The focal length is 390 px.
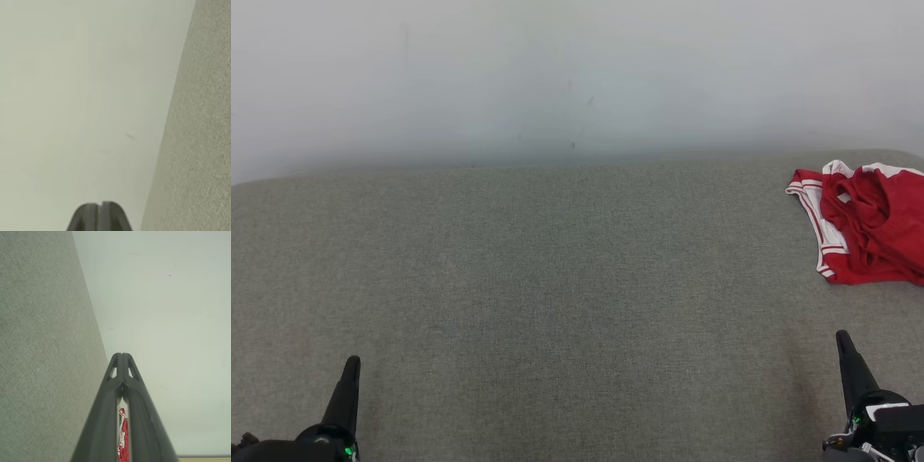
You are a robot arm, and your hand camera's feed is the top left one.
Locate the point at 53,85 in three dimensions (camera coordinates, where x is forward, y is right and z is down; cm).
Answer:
(63.0, -9.6, -4.4)

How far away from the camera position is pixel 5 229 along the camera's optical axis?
676 millimetres

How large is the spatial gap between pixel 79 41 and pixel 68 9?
46 mm

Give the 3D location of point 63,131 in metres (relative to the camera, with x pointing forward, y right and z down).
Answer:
(0.646, -0.085, 0.026)

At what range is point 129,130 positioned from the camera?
0.656 metres

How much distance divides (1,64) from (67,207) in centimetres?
25.8

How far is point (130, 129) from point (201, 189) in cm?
33.6

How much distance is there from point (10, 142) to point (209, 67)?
385 millimetres

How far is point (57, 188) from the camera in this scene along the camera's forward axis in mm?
668

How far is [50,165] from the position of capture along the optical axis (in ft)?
2.159

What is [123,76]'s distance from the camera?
2.084 feet

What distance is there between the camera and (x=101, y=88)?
25.04 inches

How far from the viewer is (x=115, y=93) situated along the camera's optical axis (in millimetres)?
640

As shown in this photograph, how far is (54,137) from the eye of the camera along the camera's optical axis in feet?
2.125

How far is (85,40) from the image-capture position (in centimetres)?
61.9

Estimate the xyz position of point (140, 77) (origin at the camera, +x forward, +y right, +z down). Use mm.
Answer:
(638, 39, -57)
